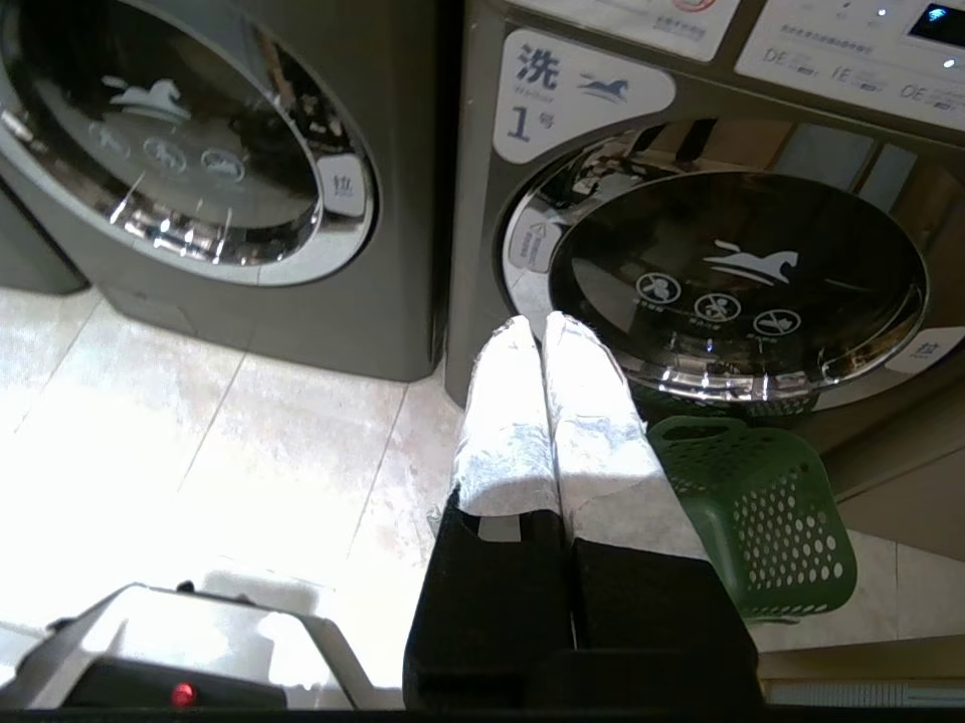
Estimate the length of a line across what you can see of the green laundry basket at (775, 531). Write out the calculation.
Actual size ≈ 32.5 cm
Edges: (719, 418), (817, 613)
Size in pixels = √((817 − 719)² + (613 − 418)²) = 218 px
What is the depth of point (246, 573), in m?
1.115
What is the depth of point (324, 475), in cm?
120.6
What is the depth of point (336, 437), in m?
1.241
